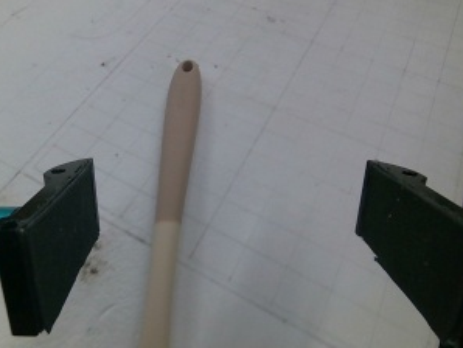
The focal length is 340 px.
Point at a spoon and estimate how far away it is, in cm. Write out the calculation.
Location: (176, 162)
Edges: (158, 203), (184, 206)
Span in the image = √((184 − 158)² + (206 − 203)²) = 26 px
Actual span ≈ 1.5 cm
Distance = focal length × actual span / span in the image = 340 × 1.5 / 26 = 19.6 cm
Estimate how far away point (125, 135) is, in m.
0.228
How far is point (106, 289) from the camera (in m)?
0.173
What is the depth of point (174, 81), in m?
0.245
